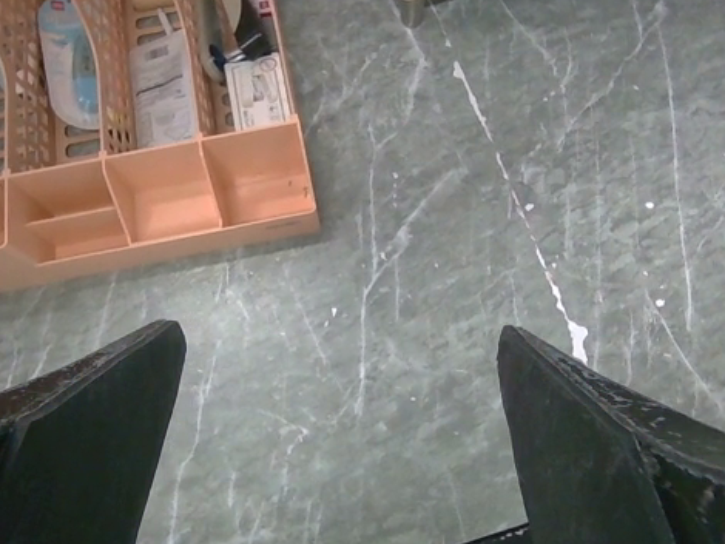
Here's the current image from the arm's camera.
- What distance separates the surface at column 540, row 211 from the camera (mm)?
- Maybe 562 millimetres.
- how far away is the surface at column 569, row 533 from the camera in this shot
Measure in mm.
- Approximately 100 millimetres.
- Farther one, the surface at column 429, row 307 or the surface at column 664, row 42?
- The surface at column 664, row 42, I'd say.
